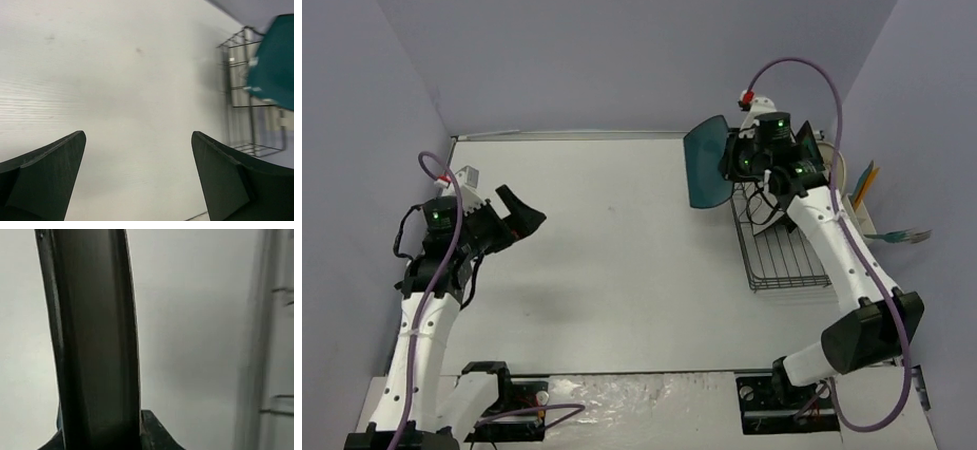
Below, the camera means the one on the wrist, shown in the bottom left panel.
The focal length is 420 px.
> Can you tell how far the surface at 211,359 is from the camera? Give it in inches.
16.0 inches
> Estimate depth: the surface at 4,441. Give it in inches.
16.5 inches
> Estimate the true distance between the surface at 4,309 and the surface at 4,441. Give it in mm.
138 millimetres
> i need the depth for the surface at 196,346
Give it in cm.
41.0 centimetres
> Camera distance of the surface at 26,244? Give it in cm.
45.0 centimetres
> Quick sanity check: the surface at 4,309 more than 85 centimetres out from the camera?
No
